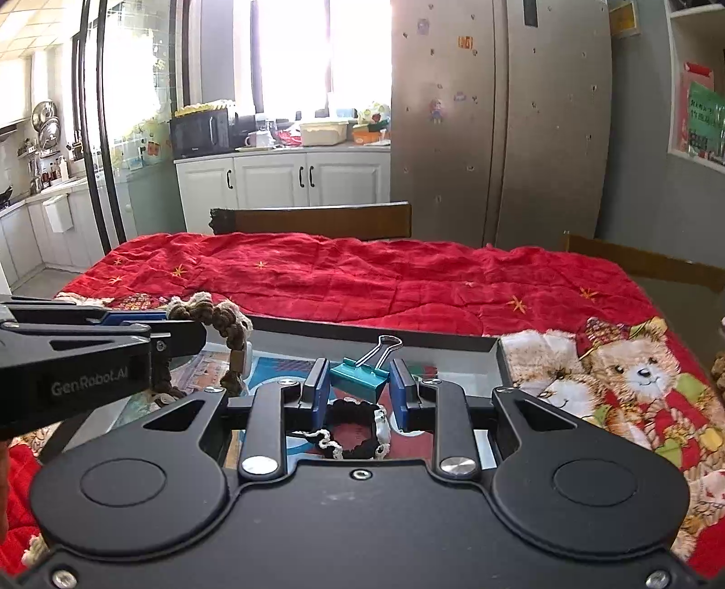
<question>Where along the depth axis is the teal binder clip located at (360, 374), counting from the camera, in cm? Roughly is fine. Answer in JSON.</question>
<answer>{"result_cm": 14}</answer>
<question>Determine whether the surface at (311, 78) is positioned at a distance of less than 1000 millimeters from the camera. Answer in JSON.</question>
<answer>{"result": false}</answer>
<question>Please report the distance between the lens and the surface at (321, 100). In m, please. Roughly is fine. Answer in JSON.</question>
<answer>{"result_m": 1.92}</answer>
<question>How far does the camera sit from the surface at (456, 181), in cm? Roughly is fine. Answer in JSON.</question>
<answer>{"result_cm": 123}</answer>
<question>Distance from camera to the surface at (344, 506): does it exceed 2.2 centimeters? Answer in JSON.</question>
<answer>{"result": true}</answer>
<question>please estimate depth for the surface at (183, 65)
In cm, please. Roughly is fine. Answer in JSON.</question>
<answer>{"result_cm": 174}</answer>
